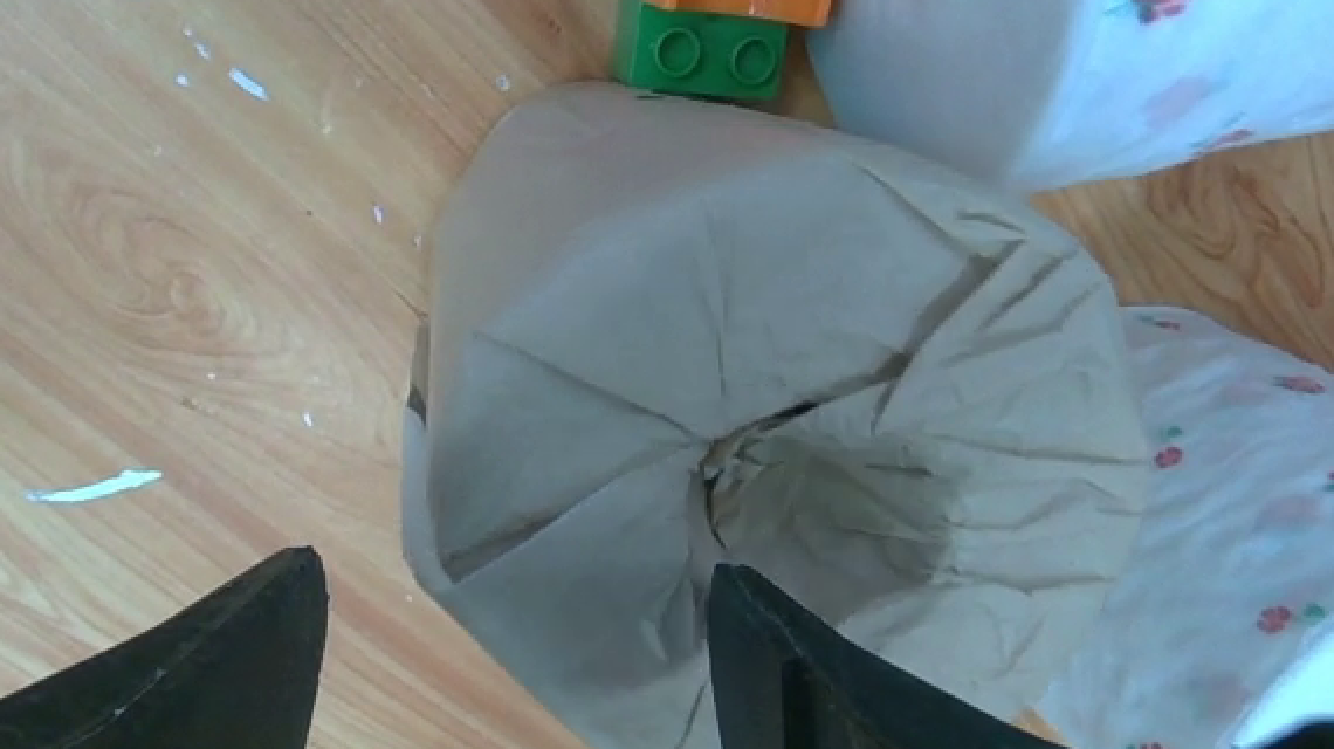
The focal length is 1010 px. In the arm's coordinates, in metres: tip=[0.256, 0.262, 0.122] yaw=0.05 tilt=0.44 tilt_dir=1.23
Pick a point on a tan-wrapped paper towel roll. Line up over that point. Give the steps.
Tan-wrapped paper towel roll: pixel (771, 368)
Spot straight below the gripper: (511, 576)
Gap right in the image ≈ 0.036 m
Gap up in the image ≈ 0.032 m
Image right, in the arm's axes = (cos(yaw), sin(yaw)) = (cos(0.05), sin(0.05)) = (0.999, 0.050)
Image up, in the arm's axes = (-sin(yaw), cos(yaw)) = (-0.050, 0.999)
Move = gap right · image right + gap up · image up = 0.036 · (0.999, 0.050) + 0.032 · (-0.050, 0.999) = (0.034, 0.034) m
Target = tip + move = (0.256, 0.262) + (0.034, 0.034) = (0.290, 0.296) m
Distance to move = √(0.034² + 0.034²) = 0.048 m
Lined up to begin with (within 0.02 m)? 0.048 ≥ 0.02, so no
